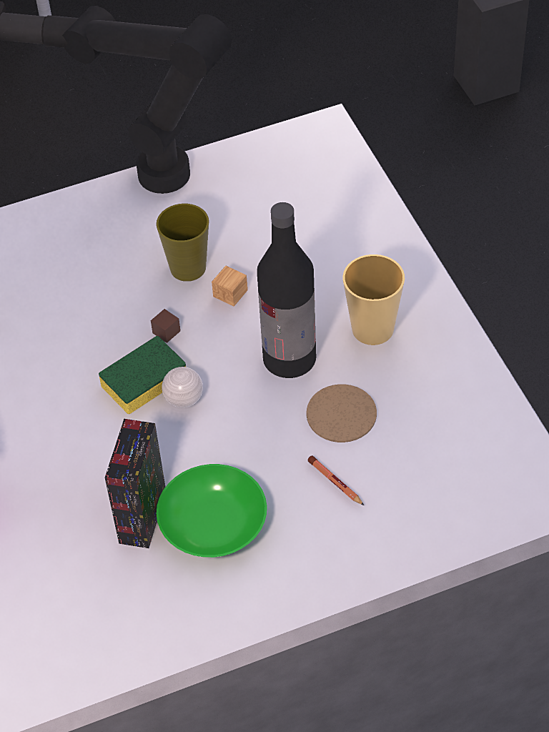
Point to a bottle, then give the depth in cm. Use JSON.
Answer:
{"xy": [287, 300], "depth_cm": 213.4}

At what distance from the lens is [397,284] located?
2.259 meters

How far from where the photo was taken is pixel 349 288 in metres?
2.263

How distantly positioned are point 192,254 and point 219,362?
0.544 feet

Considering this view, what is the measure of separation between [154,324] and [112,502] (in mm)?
361

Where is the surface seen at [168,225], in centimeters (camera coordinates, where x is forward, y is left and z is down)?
(235.9, 15.6, -20.6)

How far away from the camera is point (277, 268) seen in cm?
210.5

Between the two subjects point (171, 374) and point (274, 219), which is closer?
point (274, 219)

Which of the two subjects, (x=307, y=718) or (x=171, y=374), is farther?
(x=171, y=374)

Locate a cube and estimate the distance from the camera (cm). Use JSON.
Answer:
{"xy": [165, 325], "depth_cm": 229.7}

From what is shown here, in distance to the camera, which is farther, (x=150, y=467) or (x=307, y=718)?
(x=150, y=467)

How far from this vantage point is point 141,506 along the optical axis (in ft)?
6.635

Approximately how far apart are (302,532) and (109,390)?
0.354m

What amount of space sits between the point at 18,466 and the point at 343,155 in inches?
29.13

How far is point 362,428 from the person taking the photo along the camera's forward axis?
2203 mm

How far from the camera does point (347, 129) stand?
2572 mm

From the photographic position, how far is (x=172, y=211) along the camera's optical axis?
2.350 metres

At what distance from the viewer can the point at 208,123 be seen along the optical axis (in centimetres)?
348.6

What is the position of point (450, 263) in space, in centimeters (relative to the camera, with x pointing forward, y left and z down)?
(321.1, -35.2, -20.5)
